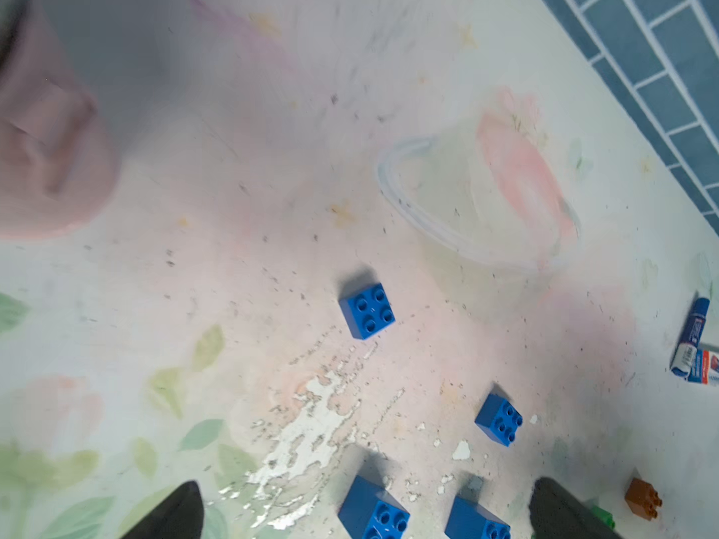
camera range to point column 716, row 144: 44.6 cm
camera range to point column 94, row 503: 19.0 cm
camera range to point column 488, row 21: 34.5 cm
camera range to point column 427, row 104: 30.8 cm
camera range to point column 711, row 50: 37.1 cm
camera range to point column 349, row 538: 24.9 cm
estimated depth of point column 555, row 29: 38.9 cm
